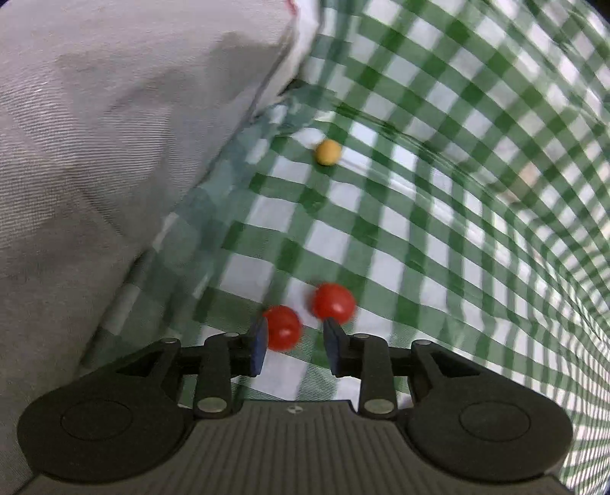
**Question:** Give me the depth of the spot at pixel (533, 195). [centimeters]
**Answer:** From the lens, the spot at pixel (533, 195) is about 29.9 centimeters away.

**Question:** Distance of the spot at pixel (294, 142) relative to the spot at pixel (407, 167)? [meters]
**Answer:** As the crow flies, the spot at pixel (407, 167) to the spot at pixel (294, 142) is 0.147 meters.

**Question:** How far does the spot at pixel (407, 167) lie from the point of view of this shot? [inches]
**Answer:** The spot at pixel (407, 167) has a depth from the camera of 12.5 inches.

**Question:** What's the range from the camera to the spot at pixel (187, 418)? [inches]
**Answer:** Seen from the camera, the spot at pixel (187, 418) lies at a depth of 2.1 inches.

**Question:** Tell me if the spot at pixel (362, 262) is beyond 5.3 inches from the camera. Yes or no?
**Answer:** yes

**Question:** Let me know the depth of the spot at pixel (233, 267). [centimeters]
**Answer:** From the viewpoint of this photo, the spot at pixel (233, 267) is 19.8 centimeters away.

